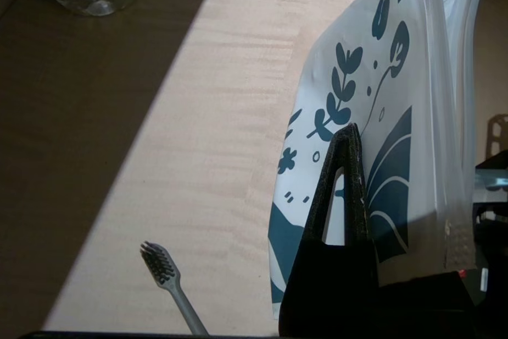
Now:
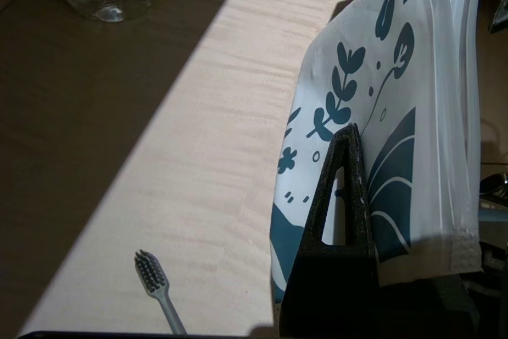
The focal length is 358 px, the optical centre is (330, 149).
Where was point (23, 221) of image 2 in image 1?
[35, 223]
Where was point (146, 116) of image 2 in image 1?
[144, 106]
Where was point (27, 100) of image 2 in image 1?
[29, 105]
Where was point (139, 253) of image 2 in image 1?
[145, 245]
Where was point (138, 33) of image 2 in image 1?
[130, 23]
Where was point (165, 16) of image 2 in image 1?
[155, 2]
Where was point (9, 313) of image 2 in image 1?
[29, 314]
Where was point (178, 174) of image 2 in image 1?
[181, 161]
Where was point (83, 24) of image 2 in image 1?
[75, 22]
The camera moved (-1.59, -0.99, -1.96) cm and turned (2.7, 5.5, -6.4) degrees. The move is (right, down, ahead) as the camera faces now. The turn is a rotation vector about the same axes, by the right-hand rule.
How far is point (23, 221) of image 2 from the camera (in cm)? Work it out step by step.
In image 1: (35, 223)
Lens distortion: small
Without the rotation = (35, 223) rotated by (-2.7, -5.5, 6.4) degrees = (-39, 209)
Shift in x = -39 − 23 = -62 px
Pixels from centre = -39 − 330 = -369 px
Depth = (focal length × move right − pixels from centre × move ahead) / shift = (358 × (-1.59) − (-369) × (-1.96)) / (-62) = (-569.22 − 723.24) / (-62) = -1292.46 / (-62) = 20.8 cm
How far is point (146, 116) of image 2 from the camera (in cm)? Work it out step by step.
In image 1: (144, 106)
Lens distortion: small
Without the rotation = (144, 106) rotated by (-2.7, -5.5, 6.4) degrees = (105, 98)
Shift in x = 105 − 146 = -41 px
Pixels from centre = 105 − 330 = -225 px
Depth = (focal length × move right − pixels from centre × move ahead) / shift = (358 × (-1.59) − (-225) × (-1.96)) / (-41) = (-569.22 − 441) / (-41) = -1010.22 / (-41) = 24.6 cm
